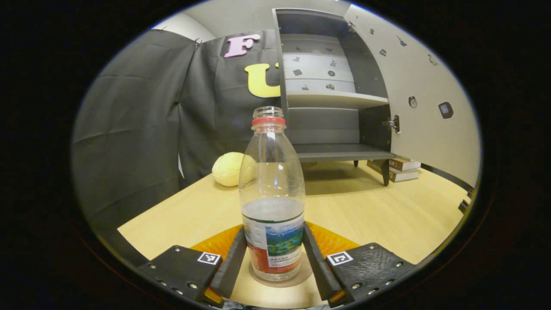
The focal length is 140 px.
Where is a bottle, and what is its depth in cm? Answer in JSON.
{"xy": [270, 172], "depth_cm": 10.1}
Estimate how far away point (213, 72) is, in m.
0.75
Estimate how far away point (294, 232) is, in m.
0.10
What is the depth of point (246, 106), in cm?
76.7
